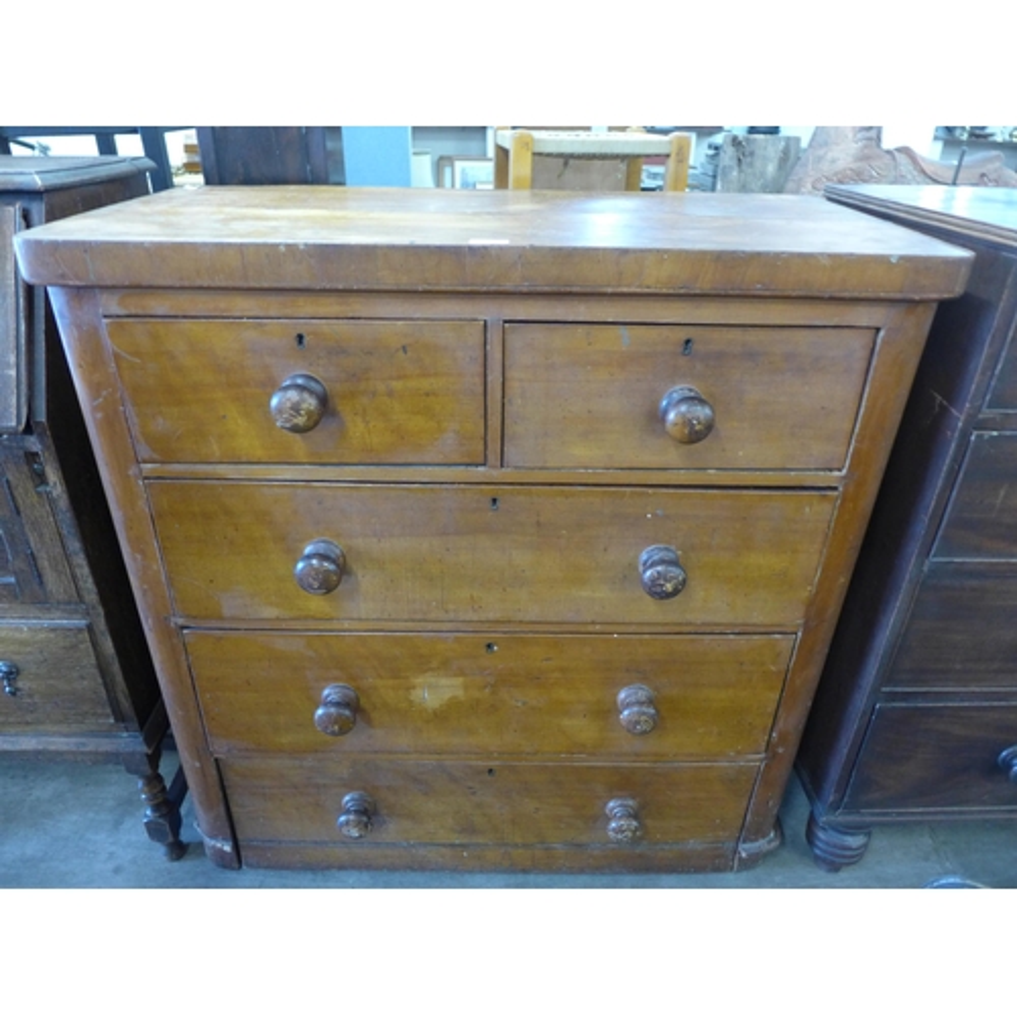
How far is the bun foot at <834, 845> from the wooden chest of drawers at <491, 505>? Estimated: 0.90 m.
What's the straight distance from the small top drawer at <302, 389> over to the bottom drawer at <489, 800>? Estimated: 0.74 m.
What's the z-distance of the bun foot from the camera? Looks like 1.68 m.
